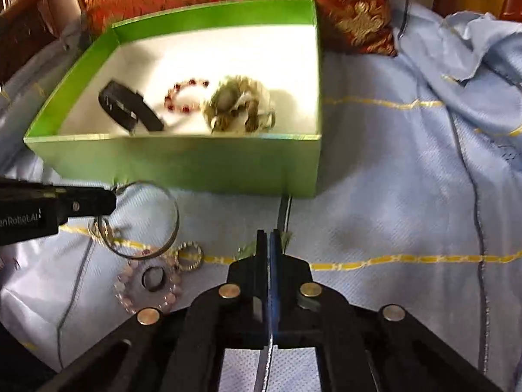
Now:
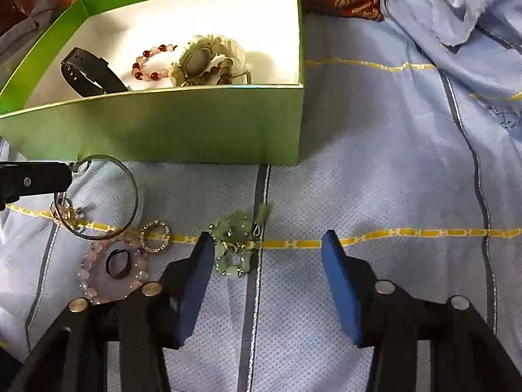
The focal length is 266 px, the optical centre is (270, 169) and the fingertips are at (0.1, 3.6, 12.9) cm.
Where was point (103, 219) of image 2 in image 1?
[139, 238]
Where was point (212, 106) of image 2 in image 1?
[242, 150]
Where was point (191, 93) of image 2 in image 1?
[224, 139]
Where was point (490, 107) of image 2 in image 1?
[492, 141]
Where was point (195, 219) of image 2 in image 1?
[225, 242]
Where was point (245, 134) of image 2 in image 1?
[269, 171]
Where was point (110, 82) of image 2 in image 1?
[145, 115]
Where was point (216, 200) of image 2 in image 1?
[243, 227]
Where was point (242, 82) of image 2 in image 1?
[267, 122]
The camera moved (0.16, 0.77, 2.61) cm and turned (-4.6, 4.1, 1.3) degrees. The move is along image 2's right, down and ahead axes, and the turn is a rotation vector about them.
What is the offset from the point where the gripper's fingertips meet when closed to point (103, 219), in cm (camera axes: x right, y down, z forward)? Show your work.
Same point in image 1: (139, 238)
Lens distortion: too large to triangulate
Depth by eye ≈ 16.3 cm
Right of the camera ≈ -12.1 cm
Down from the camera ≈ 3.6 cm
From the fingertips = (right, down, depth) − fingertips = (-12.1, 3.6, 16.3) − (0.1, 3.6, 12.9) = (-12.2, 0.0, 3.4) cm
Is that point where the fingertips would close? no
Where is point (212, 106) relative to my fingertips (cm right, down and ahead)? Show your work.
Same point in image 1: (242, 150)
Lens distortion: small
With the camera's turn undone = (242, 150) rotated by (4.6, -4.1, -1.3) degrees = (222, 129)
Parallax in y = 129 − 106 = 23 px
Pixels from centre = 129 − 169 = -40 px
Depth = (focal length × move down − pixels from centre × move ahead) ÷ parallax = (266 × 0.77 − (-40) × 2.61) ÷ 23 = (204.82 − (-104.4)) ÷ 23 = 309.22 ÷ 23 = 13.4 cm
Right of the camera = (x − centre x) × depth ÷ focal length = (212 − 270) × 13.4 ÷ 266 = -2.9 cm
Down from the camera = (y − centre y) × depth ÷ focal length = (106 − 169) × 13.4 ÷ 266 = -3.2 cm
From the fingertips = (right, down, depth) − fingertips = (-2.9, -3.2, 13.4) − (0.1, 3.6, 12.9) = (-3.0, -6.8, 0.5) cm
Is that point where the fingertips would close? no
